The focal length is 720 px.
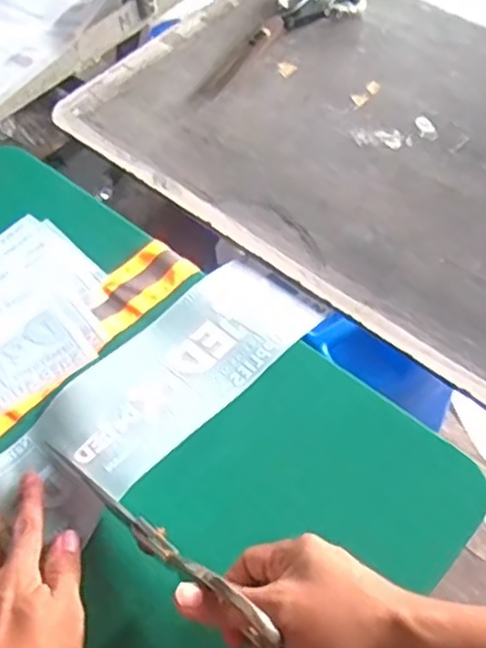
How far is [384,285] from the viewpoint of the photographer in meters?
0.58

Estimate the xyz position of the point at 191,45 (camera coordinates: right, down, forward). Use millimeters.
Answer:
(-57, -311, 799)

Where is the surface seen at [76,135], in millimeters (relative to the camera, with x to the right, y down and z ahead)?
(-167, -189, 717)

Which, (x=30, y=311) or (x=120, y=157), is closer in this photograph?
(x=30, y=311)

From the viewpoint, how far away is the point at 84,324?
571 mm

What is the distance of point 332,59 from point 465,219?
0.853 feet

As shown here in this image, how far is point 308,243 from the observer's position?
614 mm

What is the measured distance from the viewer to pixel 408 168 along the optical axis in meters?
0.66

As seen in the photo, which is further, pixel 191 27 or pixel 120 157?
pixel 191 27

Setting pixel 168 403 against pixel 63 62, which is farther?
pixel 63 62

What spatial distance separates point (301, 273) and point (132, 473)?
22.0cm

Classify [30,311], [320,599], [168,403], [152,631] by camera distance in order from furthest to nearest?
[30,311] > [168,403] > [152,631] > [320,599]

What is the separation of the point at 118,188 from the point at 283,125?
18.4 cm

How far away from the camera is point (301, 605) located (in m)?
0.35

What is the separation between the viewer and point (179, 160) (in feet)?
2.24

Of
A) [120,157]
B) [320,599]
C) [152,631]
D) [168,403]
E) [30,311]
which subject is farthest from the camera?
[120,157]

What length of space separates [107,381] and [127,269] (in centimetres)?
11.5

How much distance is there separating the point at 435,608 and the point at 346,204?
375 millimetres

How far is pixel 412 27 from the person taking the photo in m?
0.79

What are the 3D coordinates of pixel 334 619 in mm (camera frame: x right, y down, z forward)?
(44, 144, 350)

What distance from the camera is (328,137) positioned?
26.95 inches

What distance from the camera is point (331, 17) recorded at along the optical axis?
2.599ft

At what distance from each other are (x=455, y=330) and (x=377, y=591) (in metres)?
0.25
